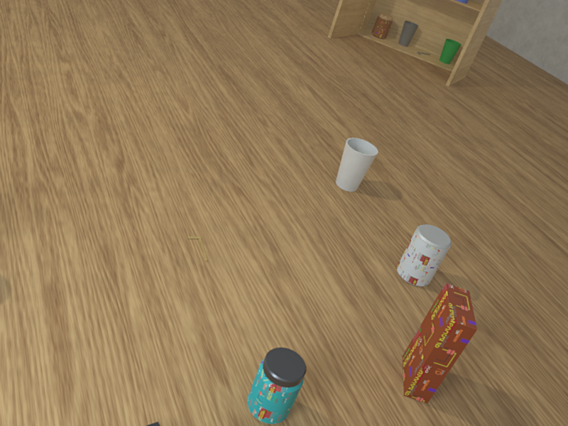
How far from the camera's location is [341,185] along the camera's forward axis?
4.566 feet

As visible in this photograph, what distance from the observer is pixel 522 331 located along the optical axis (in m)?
1.129

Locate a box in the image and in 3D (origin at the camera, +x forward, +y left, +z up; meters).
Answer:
(438,343), at (0.833, -0.228, -0.193)

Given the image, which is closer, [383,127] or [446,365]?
[446,365]

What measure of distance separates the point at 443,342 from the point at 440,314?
46 mm

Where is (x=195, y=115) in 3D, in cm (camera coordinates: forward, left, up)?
(149.7, 23.5, 25.9)

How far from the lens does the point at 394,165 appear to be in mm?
1593

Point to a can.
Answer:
(423, 255)

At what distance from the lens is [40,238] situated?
3.152 feet

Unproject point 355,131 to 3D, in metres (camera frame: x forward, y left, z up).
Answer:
(1.707, -0.216, 0.246)

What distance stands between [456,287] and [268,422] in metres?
0.353

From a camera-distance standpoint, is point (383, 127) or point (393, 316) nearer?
point (393, 316)

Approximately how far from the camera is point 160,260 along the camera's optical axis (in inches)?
39.32

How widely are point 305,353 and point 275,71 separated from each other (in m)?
1.246

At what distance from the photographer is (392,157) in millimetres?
1628

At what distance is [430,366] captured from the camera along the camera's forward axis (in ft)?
2.820

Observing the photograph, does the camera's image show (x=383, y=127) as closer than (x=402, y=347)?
No

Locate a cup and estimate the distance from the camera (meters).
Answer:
(355, 163), 1.343 meters

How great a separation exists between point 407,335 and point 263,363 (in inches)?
14.34

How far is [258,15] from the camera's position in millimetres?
2434

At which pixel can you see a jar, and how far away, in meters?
[276,385], 0.746 meters
